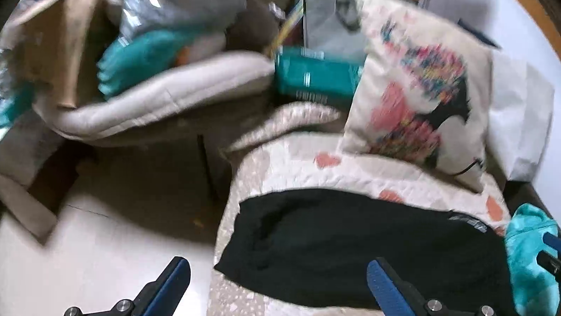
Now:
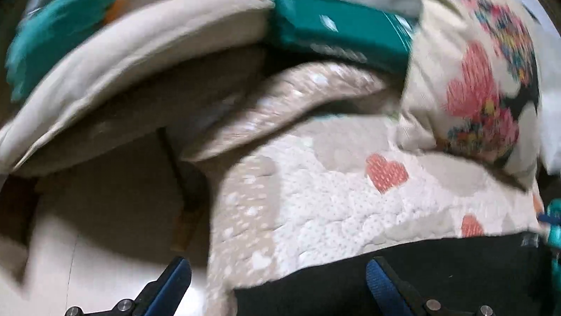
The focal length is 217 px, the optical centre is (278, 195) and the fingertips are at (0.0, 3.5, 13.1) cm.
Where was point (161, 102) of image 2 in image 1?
[205, 120]
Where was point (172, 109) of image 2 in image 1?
[210, 125]
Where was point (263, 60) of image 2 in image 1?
[268, 99]
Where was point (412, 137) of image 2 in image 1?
[349, 143]
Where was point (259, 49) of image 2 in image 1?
[266, 93]
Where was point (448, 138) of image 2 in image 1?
[377, 144]
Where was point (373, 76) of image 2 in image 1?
[333, 110]
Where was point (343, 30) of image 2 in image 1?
[316, 82]
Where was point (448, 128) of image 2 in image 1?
[376, 138]
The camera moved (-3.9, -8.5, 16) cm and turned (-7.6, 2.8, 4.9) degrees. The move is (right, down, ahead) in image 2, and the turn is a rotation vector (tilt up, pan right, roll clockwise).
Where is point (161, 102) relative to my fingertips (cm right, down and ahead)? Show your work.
In image 1: (205, 120)
Lens distortion: too large to triangulate
Estimated depth ≈ 14.9 cm
Right of the camera ≈ -9.7 cm
Down from the camera ≈ -7.7 cm
From the fingertips = (right, down, depth) − fingertips = (-9.7, -7.7, 14.9) − (0.0, 3.5, 13.1) = (-9.7, -11.2, 1.8) cm
Between the fingers? no
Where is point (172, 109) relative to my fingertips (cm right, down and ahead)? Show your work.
In image 1: (210, 125)
Lens distortion: too large to triangulate
Estimated depth ≈ 16.1 cm
Right of the camera ≈ -9.2 cm
Down from the camera ≈ -7.4 cm
From the fingertips = (right, down, depth) − fingertips = (-9.2, -7.4, 16.1) − (0.0, 3.5, 13.1) = (-9.2, -10.9, 3.0) cm
Between the fingers? no
